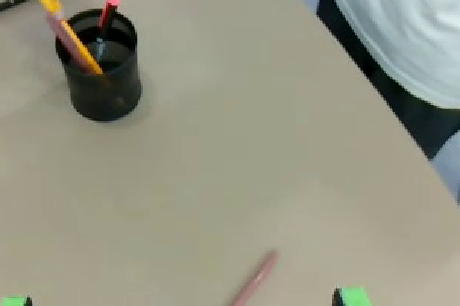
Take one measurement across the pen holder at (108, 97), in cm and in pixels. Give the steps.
Actual size ≈ 12.0 cm
Edge pixels: (92, 9), (102, 119)
Size in the image = √((102 - 92)² + (119 - 9)²) = 110 px
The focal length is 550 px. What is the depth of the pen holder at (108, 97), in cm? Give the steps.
Distance = focal length · actual size / size in the image = 550 · 12.0 / 110 = 60.0 cm
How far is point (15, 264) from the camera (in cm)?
54.1
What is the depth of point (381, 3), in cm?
72.2
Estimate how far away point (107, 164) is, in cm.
58.8
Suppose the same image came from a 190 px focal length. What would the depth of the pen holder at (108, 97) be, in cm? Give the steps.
Distance = focal length · actual size / size in the image = 190 · 12.0 / 110 = 20.7 cm
